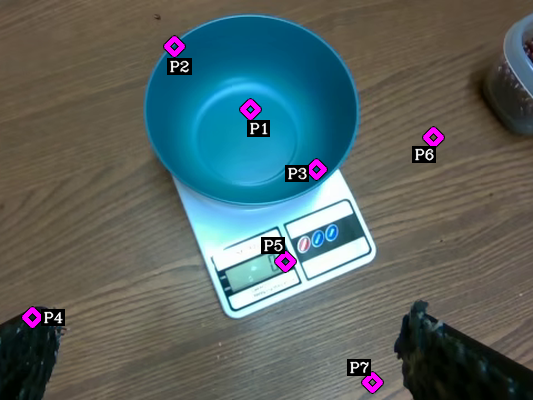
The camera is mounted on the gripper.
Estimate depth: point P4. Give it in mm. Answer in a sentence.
Point P4 has a depth from the camera of 81 mm.
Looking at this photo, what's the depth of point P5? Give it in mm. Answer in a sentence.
Along the camera's viewing axis, point P5 is 332 mm out.
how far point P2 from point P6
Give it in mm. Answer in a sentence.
The estimated distance from point P6 to point P2 is 284 mm.
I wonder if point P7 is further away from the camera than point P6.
No
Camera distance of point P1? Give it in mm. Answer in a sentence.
From the look of it, point P1 is 355 mm from the camera.
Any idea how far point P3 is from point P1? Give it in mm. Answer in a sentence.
The 3D distance between point P3 and point P1 comes to 93 mm.
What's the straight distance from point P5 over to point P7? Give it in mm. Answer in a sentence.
As the crow flies, point P5 to point P7 is 131 mm.
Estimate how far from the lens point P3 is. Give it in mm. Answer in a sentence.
In camera coordinates, point P3 has a depth of 321 mm.
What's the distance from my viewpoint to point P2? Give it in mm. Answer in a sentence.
From the viewpoint of this photo, point P2 is 287 mm away.
